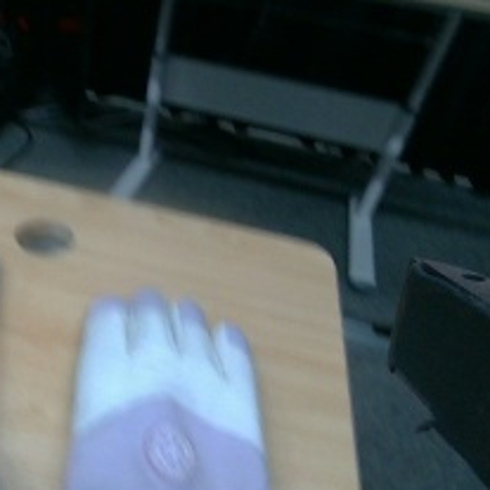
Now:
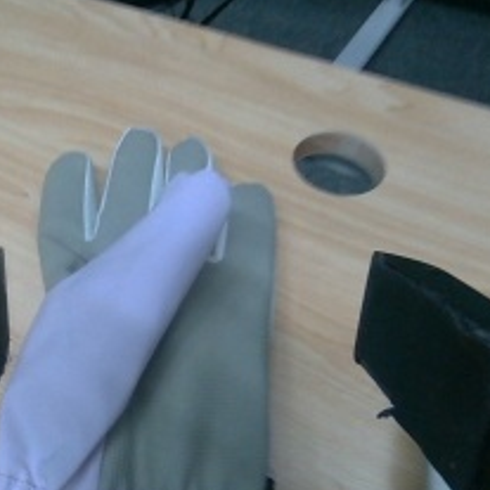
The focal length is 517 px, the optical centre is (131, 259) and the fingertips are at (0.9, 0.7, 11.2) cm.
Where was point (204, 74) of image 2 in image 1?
out of view
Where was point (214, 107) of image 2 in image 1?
out of view
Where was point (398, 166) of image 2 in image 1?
[82, 235]
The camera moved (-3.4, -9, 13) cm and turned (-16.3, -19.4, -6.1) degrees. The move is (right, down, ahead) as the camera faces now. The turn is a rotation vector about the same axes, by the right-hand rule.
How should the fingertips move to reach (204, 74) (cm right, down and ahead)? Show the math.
Match in image 1: out of view, so can't triangulate
Depth ≈ 34.2 cm
Right of the camera = (x - centre x) × depth / focal length = (204 - 131) × 34.2 / 517 = 4.8 cm
Down from the camera = (y - centre y) × depth / focal length = (74 - 259) × 34.2 / 517 = -12.2 cm
From the fingertips = (right, down, depth) - fingertips = (4.8, -12.2, 34.2) - (0.9, 0.7, 11.2) = (3.9, -12.9, 23.0) cm
Would the fingertips close on that exact spot? no
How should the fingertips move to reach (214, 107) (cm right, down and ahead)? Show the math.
Match in image 1: out of view, so can't triangulate
Depth ≈ 32.1 cm
Right of the camera = (x - centre x) × depth / focal length = (214 - 131) × 32.1 / 517 = 5.2 cm
Down from the camera = (y - centre y) × depth / focal length = (107 - 259) × 32.1 / 517 = -9.4 cm
From the fingertips = (right, down, depth) - fingertips = (5.2, -9.4, 32.1) - (0.9, 0.7, 11.2) = (4.3, -10.1, 20.9) cm
Would the fingertips close on that exact spot? no
